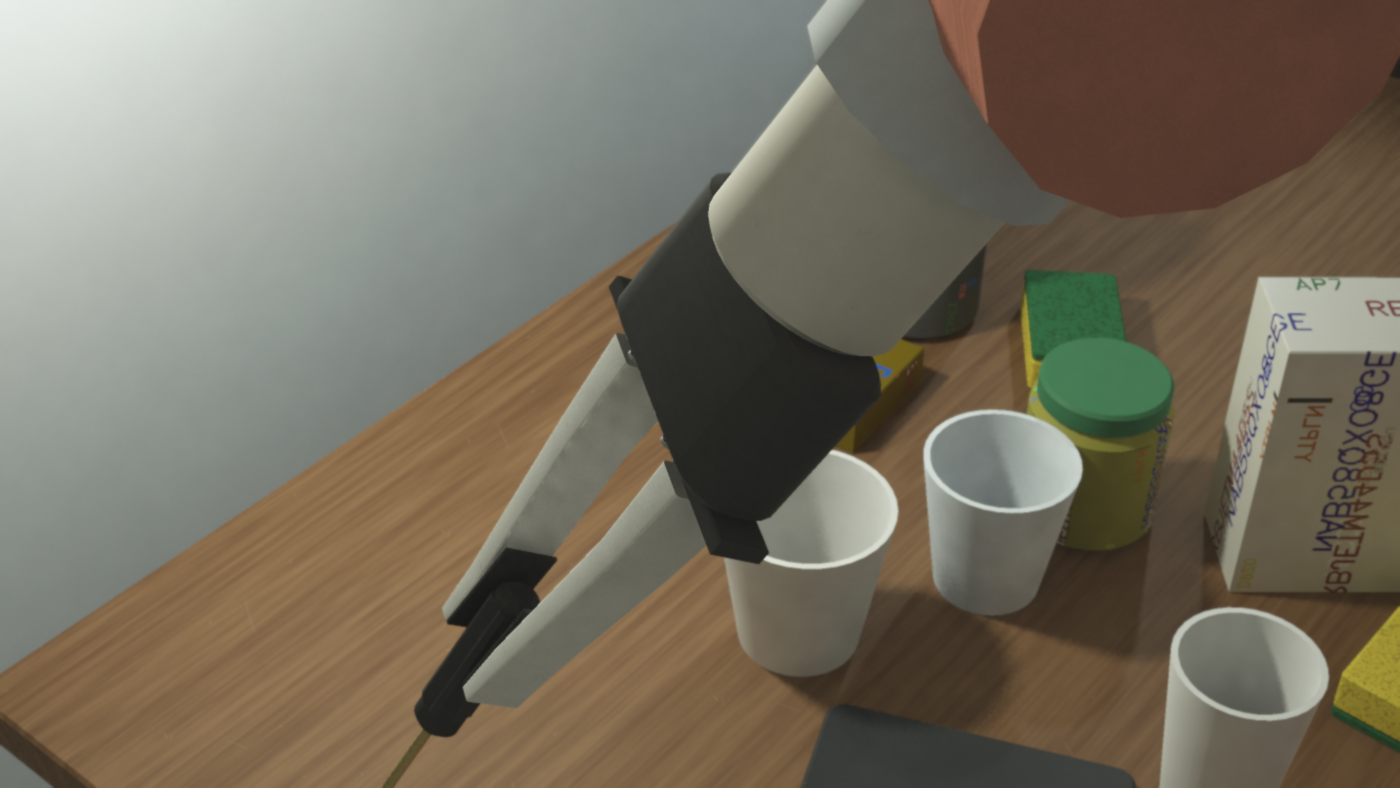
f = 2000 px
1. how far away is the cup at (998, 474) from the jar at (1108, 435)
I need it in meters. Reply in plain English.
Roughly 0.064m in a straight line.
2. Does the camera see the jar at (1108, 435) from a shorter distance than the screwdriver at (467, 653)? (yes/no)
No
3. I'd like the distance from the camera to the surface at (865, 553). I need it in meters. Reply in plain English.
It's about 0.950m away.
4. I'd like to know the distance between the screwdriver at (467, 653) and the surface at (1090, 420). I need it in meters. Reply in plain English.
It's about 0.483m.
